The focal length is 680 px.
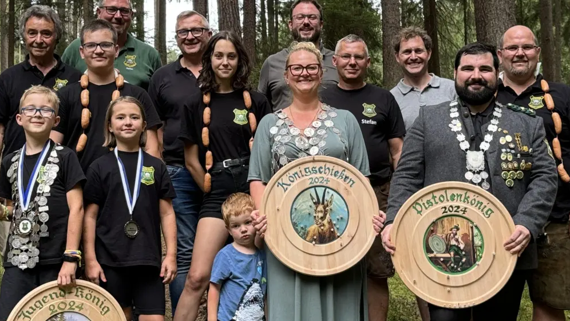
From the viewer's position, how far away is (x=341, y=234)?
4.42 metres

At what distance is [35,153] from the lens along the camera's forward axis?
15.0ft

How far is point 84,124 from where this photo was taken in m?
4.92

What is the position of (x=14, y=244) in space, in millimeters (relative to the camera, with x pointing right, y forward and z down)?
(-1750, 4411, 543)

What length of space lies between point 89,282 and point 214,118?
1.49 metres

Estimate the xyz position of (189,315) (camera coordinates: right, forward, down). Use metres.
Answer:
(-0.71, 4.99, 1.14)

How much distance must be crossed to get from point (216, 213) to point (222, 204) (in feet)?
0.28

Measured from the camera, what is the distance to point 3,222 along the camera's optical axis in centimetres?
500

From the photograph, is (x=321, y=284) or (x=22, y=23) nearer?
(x=321, y=284)

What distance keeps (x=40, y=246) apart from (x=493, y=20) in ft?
23.6

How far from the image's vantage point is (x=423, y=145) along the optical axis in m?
4.48

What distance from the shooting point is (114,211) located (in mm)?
4492

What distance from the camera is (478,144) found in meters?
4.37

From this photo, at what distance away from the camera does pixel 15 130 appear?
510cm

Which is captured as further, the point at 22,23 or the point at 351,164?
the point at 22,23

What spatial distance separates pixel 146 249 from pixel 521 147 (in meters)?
2.52

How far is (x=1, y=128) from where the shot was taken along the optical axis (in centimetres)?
519

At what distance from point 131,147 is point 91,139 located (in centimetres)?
46

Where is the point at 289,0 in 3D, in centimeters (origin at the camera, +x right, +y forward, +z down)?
(13, 2031, -467)

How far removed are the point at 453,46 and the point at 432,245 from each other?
734 inches

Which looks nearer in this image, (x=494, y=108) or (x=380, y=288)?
(x=494, y=108)
